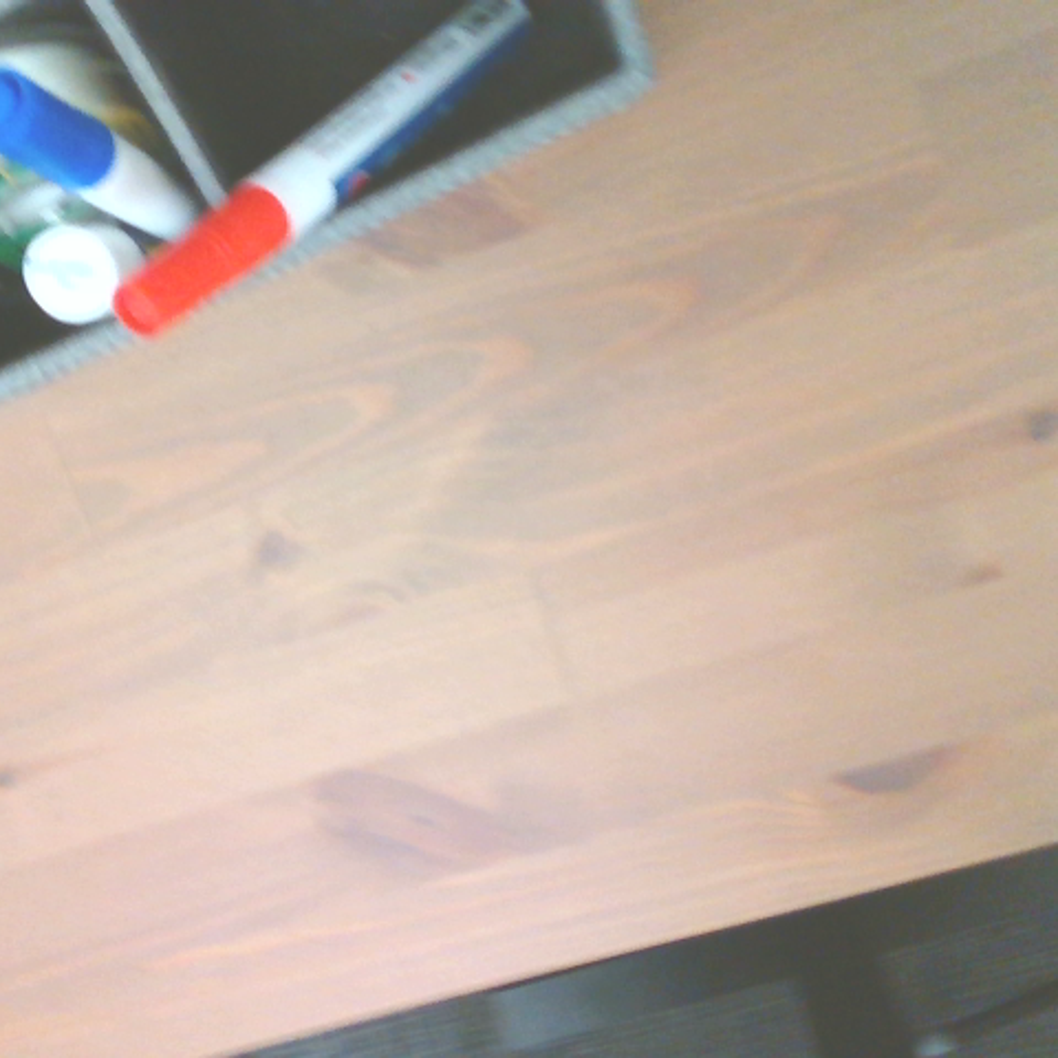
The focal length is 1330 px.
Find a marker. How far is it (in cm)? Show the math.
Position in the image: (16, 120)
Opposite edges: (62, 186), (100, 121)
Span in pixels = √((100 − 62)² + (186 − 121)²) = 75 px
Physical span ≈ 1.1 cm
Depth = focal length × physical span / span in pixels = 1330 × 1.1 / 75 = 19.5 cm
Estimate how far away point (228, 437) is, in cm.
37.9
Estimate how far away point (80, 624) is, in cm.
40.0
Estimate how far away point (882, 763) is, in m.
0.38
